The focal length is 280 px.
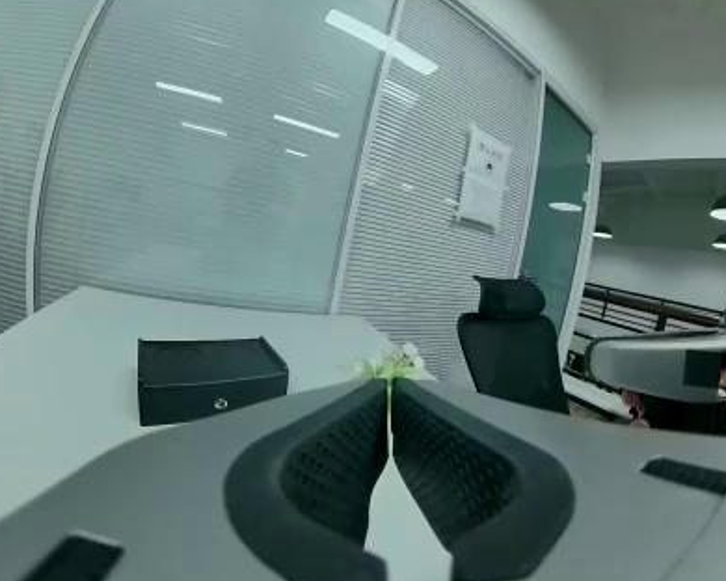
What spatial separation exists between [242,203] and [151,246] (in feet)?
1.135

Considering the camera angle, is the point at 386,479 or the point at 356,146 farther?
the point at 356,146

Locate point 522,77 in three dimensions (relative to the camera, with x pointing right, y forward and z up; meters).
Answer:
(1.050, 1.361, 1.388)

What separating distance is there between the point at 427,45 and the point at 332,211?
3.214 ft

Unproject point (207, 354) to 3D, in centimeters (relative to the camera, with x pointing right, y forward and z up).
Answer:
(-29.0, 50.6, -12.6)

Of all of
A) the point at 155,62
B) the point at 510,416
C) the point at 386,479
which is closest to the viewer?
the point at 510,416

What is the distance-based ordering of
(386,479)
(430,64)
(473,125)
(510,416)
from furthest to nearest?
(473,125), (430,64), (386,479), (510,416)

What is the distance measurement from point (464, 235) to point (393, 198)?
470 mm

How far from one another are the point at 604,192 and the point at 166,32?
4.842 meters

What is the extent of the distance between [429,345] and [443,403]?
1.400 m

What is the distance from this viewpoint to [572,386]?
7.409ft

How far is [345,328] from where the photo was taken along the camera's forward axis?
1019mm

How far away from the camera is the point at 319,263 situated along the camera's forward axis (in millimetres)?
1097

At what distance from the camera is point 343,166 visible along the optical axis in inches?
40.74

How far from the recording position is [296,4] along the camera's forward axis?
29.96 inches

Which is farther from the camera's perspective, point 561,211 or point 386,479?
point 561,211

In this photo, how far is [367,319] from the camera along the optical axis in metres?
1.242

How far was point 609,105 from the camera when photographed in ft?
5.943

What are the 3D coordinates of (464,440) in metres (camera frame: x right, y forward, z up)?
(0.027, 0.073, -0.042)

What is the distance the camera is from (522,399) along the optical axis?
34.91 inches

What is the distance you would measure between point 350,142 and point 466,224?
73.7cm

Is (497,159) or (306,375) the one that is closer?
(306,375)

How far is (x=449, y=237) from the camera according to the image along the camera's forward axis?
4.412 feet
